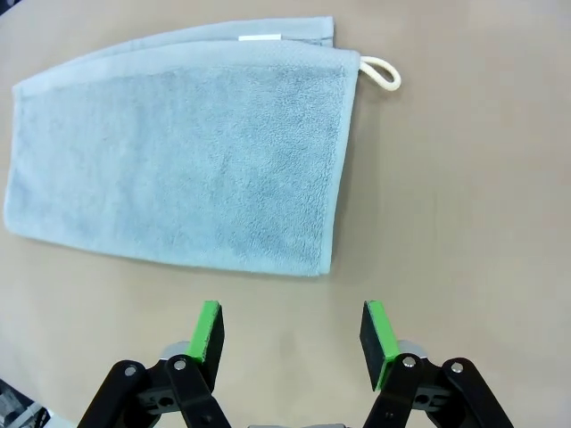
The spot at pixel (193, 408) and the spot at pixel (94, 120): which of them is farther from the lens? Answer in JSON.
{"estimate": "spot at pixel (94, 120)"}
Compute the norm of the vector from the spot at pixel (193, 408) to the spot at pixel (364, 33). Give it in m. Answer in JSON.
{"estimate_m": 0.229}
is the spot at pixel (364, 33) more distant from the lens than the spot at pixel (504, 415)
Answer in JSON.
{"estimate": true}
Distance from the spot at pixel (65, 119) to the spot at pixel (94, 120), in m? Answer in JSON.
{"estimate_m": 0.043}
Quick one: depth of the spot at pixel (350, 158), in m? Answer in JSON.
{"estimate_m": 0.211}
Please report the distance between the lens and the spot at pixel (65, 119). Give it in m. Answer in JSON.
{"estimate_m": 0.247}
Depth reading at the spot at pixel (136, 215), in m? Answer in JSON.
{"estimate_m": 0.248}
